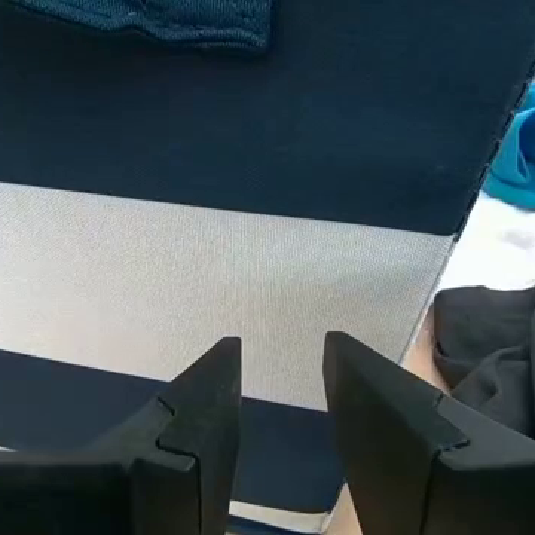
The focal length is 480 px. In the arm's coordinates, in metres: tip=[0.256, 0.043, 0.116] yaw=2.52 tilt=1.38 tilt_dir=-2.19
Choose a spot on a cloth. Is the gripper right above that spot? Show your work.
Cloth: pixel (526, 168)
Spot straight below the gripper: (289, 356)
Offset right in the picture ≈ 0.210 m
Offset up in the picture ≈ 0.282 m
Picture right, in the arm's axes = (cos(yaw), sin(yaw)) = (cos(2.52), sin(2.52)) = (-0.813, 0.582)
Picture up, in the arm's axes = (-sin(yaw), cos(yaw)) = (-0.582, -0.813)
Move = offset right × picture right + offset up × picture up = 0.210 × (-0.813, 0.582) + 0.282 × (-0.582, -0.813) = (-0.335, -0.107) m
New position = tip + move = (0.256, 0.043) + (-0.335, -0.107) = (-0.079, -0.064) m
Length of the move = √((-0.335)² + (-0.107)²) = 0.352 m
Lined up (within 0.02 m)? 0.352 ≥ 0.02, so no
